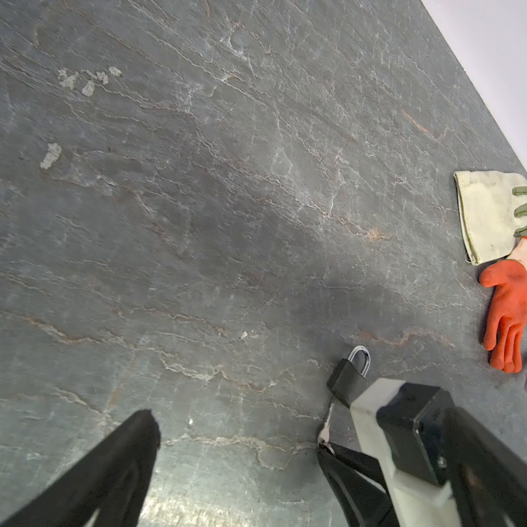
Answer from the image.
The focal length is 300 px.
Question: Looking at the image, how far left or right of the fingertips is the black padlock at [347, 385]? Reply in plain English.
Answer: For the fingers to line up with the black padlock at [347, 385], the hand should shift 5.1cm to the right.

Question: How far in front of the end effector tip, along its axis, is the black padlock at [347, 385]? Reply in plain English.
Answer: The black padlock at [347, 385] lies ahead of the gripper tips, along the gripper axis, by 12.7cm.

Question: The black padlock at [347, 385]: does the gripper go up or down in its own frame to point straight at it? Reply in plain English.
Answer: In the gripper frame, pointing straight at the black padlock at [347, 385] requires the gripper to move down.

